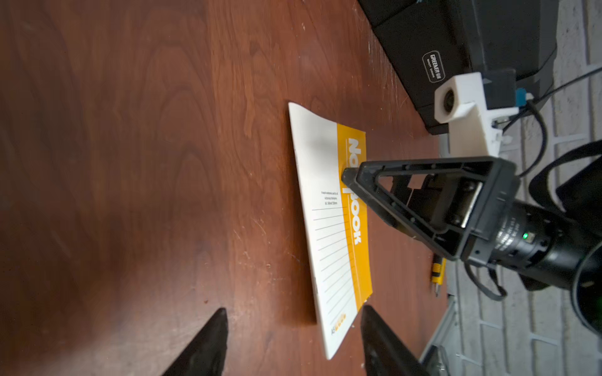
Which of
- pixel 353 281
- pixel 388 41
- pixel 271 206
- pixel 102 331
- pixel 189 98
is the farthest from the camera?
pixel 388 41

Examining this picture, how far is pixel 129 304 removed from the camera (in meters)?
0.113

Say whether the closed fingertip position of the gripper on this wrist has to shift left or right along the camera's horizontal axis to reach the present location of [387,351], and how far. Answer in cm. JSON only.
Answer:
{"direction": "right", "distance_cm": 2.8}

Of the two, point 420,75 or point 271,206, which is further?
point 420,75

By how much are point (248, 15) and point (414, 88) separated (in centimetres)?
32.5

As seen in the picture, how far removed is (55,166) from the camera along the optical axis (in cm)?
9.7

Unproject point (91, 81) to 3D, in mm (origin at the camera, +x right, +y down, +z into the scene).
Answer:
(-103, -53, 106)

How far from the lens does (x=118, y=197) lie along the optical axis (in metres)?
0.112

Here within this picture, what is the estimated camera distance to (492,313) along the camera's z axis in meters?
0.530

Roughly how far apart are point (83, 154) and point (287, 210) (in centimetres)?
13.2

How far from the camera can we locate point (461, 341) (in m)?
0.579

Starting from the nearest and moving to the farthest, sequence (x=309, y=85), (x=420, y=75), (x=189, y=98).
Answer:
1. (x=189, y=98)
2. (x=309, y=85)
3. (x=420, y=75)

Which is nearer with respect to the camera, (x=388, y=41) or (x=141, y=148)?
(x=141, y=148)

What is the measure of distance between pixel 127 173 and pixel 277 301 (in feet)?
0.449

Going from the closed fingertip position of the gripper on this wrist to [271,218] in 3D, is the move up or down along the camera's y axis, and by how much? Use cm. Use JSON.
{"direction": "up", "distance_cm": 3.1}

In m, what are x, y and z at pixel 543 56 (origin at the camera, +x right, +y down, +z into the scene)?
(0.335, -0.175, 0.286)

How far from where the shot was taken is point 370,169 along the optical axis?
0.517ft

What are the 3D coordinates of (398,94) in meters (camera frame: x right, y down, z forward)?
(0.181, -0.164, 0.371)

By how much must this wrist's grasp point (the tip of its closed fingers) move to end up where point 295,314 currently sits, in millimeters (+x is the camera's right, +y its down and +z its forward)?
(-1, 52, 96)

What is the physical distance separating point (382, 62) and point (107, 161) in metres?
0.365

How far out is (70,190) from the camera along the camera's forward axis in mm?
100

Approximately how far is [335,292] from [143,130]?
19.1 cm

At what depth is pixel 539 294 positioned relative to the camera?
470mm

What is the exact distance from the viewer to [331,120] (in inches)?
8.97

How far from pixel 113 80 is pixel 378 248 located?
31.3 centimetres

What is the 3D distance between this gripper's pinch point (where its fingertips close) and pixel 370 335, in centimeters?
3.2

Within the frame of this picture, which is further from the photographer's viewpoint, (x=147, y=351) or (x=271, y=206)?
(x=271, y=206)
